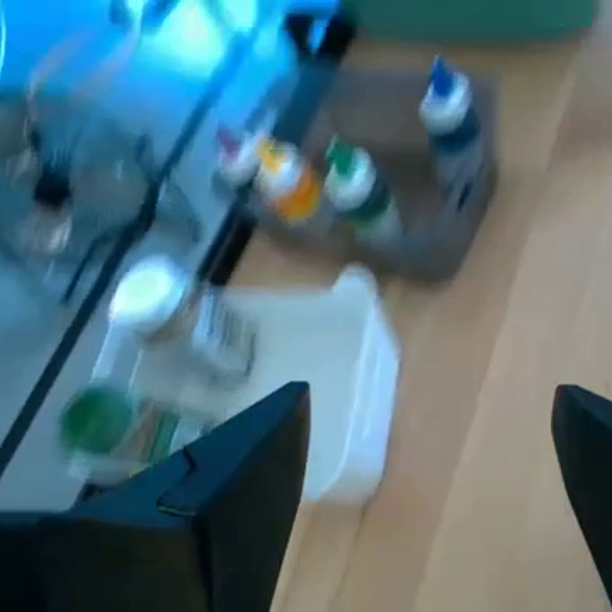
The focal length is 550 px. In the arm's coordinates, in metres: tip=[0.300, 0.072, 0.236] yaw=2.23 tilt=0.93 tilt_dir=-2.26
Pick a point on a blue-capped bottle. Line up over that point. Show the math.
Blue-capped bottle: at (447, 113)
Going straight down, the gripper lands at: (523, 562)
Offset right in the image ~ -0.006 m
Offset up in the image ~ 0.260 m
Image right, in the arm's axes = (cos(yaw), sin(yaw)) = (cos(2.23), sin(2.23)) = (-0.612, 0.790)
Image up, in the arm's axes = (-sin(yaw), cos(yaw)) = (-0.790, -0.612)
Move = offset right * image right + offset up * image up = -0.006 * (-0.612, 0.790) + 0.260 * (-0.790, -0.612) = (-0.202, -0.164) m
Goal = tip + move = (0.300, 0.072) + (-0.202, -0.164) = (0.098, -0.092) m
Distance to move = sqrt((-0.202)**2 + (-0.164)**2) = 0.260 m
Lined up before moving (within 0.02 m)? 0.260 >= 0.02, so no
